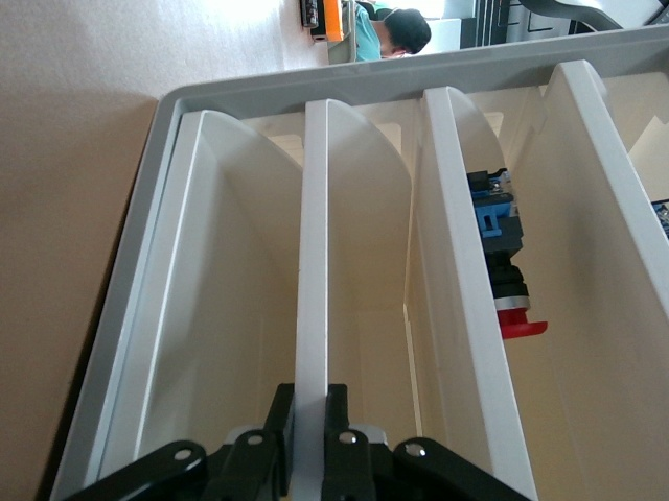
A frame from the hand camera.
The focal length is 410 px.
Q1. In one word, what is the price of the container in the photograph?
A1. Unknown

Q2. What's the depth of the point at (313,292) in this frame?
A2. 166 millimeters

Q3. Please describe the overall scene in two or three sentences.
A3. A black robotic gripper holds its fingers on either side of a pale divider in a container with several compartments. One compartment holds a blue and black component with a red end, while the compartments nearest the gripper appear empty. A person with dark hair and a teal top is partly visible in the background.

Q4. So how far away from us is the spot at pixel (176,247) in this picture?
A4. 187 millimeters

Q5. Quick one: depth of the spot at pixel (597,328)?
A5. 184 millimeters

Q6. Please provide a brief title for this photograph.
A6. Gripper Above a Divided Bin

